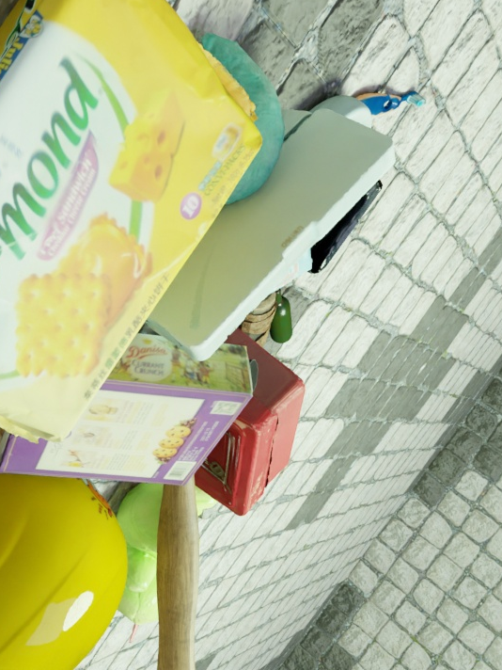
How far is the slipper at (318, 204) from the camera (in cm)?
70.9
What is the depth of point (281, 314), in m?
0.88
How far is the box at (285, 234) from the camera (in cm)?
57.5
